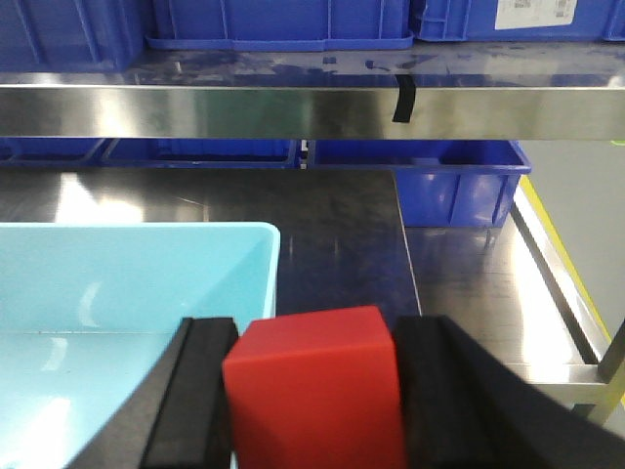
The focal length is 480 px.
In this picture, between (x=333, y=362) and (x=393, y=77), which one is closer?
(x=333, y=362)

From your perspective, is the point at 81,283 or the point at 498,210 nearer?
the point at 81,283

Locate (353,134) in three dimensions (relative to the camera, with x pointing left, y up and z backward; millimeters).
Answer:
(-45, 93, -531)

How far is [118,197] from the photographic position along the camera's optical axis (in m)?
0.533

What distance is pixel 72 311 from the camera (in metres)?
0.365

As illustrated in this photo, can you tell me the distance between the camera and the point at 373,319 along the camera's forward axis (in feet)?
0.354

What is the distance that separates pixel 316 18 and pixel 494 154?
708 mm

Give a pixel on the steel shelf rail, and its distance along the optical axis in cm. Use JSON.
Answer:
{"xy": [294, 109], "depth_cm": 51.4}

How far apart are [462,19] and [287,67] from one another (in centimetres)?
25.5

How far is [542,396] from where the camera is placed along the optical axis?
80mm

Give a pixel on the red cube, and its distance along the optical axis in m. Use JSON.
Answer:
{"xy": [316, 391], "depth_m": 0.093}

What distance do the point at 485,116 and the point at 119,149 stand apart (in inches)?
34.31

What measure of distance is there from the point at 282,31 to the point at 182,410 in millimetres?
636

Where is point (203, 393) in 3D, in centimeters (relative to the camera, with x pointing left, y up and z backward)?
(1.9, -3.1, -8.5)

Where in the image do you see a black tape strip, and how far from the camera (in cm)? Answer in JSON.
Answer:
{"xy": [401, 98], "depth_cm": 50.2}

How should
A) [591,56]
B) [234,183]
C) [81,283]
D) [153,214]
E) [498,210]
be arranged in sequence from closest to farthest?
1. [81,283]
2. [153,214]
3. [234,183]
4. [591,56]
5. [498,210]

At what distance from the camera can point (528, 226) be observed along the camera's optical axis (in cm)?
112.3

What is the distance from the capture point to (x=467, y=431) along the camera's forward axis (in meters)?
0.076

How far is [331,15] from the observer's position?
637 millimetres

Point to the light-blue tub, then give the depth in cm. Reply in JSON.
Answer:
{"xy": [117, 282], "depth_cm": 34.8}

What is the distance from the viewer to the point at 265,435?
0.095 meters
